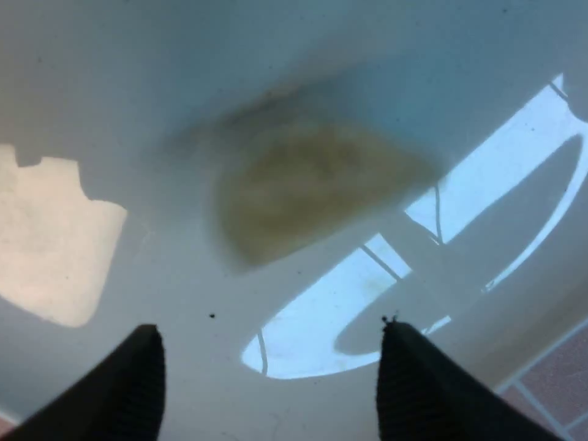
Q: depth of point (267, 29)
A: 13.5 cm.
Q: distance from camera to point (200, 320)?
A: It's 16.4 cm away.
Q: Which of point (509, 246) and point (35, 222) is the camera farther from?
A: Point (509, 246) is deeper.
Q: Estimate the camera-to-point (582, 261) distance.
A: The depth is 19.0 cm.
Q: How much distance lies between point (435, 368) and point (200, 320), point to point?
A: Estimated: 8.7 cm.
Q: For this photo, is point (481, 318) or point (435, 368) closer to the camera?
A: Point (435, 368) is closest.
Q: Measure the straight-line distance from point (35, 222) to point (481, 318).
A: I'd say 14.3 cm.
